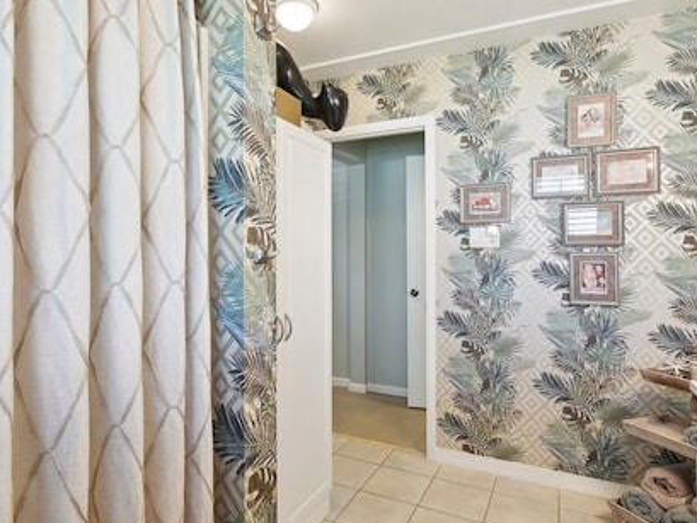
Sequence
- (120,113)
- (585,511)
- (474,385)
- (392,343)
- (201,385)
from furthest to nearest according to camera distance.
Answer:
(392,343)
(474,385)
(585,511)
(201,385)
(120,113)

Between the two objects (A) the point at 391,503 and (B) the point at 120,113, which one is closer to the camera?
(B) the point at 120,113

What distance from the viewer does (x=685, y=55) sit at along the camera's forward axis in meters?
2.19

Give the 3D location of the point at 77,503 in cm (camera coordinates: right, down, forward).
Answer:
(-45, 40, 67)

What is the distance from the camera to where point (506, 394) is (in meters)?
2.47

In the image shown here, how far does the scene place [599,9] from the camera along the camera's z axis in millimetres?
2174

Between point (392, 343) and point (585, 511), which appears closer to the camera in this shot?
point (585, 511)

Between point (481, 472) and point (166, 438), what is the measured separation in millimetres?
2193

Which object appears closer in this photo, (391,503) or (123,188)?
(123,188)

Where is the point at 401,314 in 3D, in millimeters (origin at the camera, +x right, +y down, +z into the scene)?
(461, 486, 3868)

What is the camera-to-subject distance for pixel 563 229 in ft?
7.74

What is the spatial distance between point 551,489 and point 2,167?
274 centimetres

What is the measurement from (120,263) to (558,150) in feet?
7.59

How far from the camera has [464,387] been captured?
2573 mm

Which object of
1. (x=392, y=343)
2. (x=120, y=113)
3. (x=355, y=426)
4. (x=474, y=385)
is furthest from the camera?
(x=392, y=343)

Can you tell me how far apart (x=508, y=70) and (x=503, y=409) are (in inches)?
76.2

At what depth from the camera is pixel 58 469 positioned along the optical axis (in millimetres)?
663

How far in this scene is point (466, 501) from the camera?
2.19m

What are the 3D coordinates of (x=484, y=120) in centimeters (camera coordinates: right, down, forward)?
(78, -82, 252)

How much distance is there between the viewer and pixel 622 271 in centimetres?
227

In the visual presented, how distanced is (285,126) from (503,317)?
164 centimetres

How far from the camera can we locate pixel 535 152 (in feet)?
7.93

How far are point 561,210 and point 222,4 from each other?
6.52 ft
